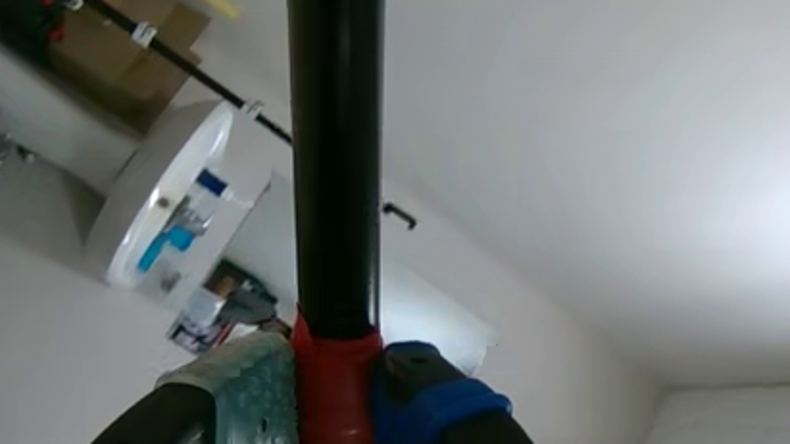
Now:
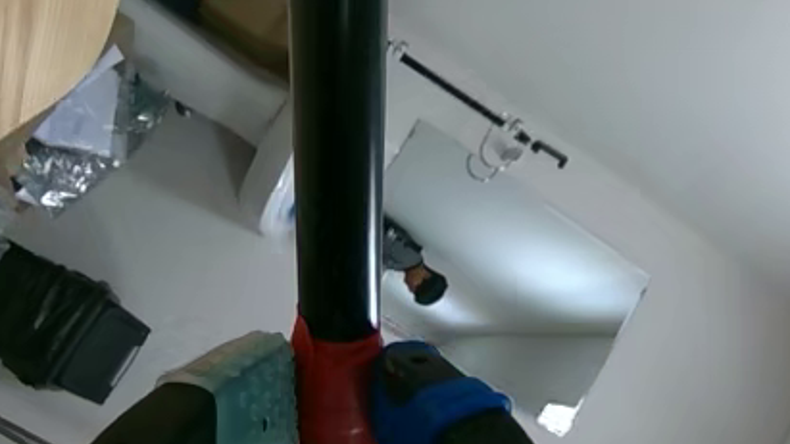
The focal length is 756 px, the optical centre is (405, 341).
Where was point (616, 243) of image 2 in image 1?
[464, 300]
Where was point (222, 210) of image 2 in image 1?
[65, 259]
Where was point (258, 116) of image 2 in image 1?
[108, 164]
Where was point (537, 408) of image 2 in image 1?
out of view
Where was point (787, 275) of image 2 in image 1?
[619, 332]
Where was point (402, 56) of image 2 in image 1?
[257, 116]
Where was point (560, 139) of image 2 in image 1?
[412, 200]
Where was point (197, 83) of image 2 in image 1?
[42, 128]
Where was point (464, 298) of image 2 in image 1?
hidden
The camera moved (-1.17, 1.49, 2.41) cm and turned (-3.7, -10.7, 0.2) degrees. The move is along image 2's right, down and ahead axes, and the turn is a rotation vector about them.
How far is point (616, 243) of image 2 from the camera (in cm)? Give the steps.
In image 1: (464, 300)
Lens distortion: small
With the camera's turn undone = (464, 300) rotated by (3.7, 10.7, -0.2) degrees = (610, 248)
Parallax in x = 610 − 616 = -6 px, too small to triangulate
Depth ≈ 249.4 cm
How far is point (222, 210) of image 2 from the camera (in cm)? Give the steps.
In image 1: (65, 259)
Lens distortion: small
With the camera's turn undone = (65, 259) rotated by (3.7, 10.7, -0.2) degrees = (221, 217)
Parallax in y = 217 − 210 = 7 px, too small to triangulate
Depth ≈ 225.2 cm
